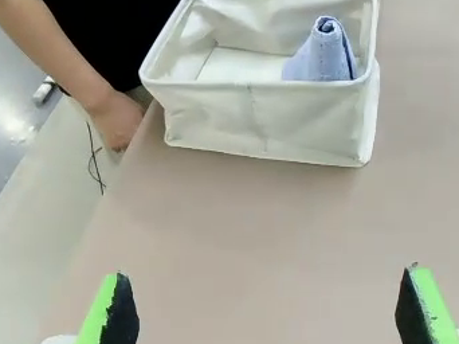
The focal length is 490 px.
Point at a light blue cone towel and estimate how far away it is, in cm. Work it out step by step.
Pixel: (324, 59)
Opposite edges: (318, 18), (318, 81)
Size in pixels = 81 - 18 = 63 px
Actual size: about 6.8 cm
Depth = focal length * actual size / size in pixels = 490 * 6.8 / 63 = 52.9 cm
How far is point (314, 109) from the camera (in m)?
0.543
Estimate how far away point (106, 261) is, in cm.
55.3
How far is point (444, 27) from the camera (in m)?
0.766
